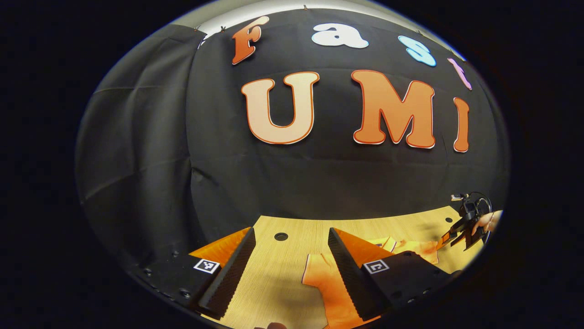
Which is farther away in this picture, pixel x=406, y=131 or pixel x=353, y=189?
pixel x=353, y=189
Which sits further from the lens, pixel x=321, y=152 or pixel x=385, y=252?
pixel x=321, y=152
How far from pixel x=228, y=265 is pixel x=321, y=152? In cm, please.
52.8
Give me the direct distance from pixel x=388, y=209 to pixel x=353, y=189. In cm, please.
22.3
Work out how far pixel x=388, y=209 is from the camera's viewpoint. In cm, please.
56.1
